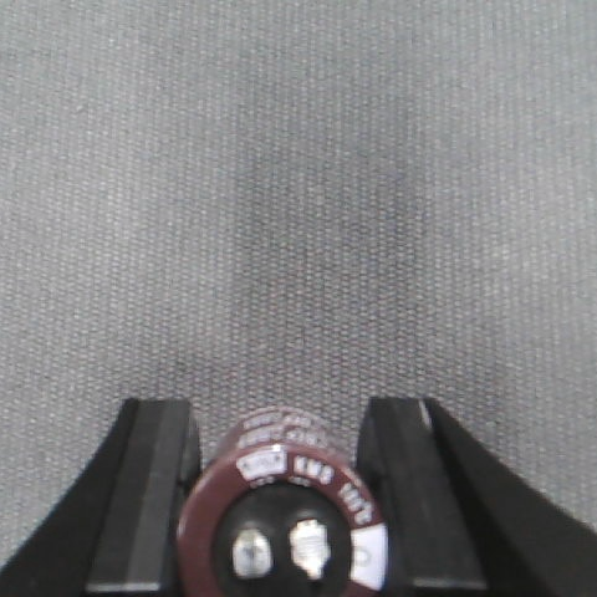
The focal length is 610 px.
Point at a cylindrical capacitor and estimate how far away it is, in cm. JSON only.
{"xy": [281, 521], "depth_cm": 8.2}
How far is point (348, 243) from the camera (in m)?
0.16
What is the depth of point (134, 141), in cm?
16.7
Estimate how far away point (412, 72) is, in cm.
16.4
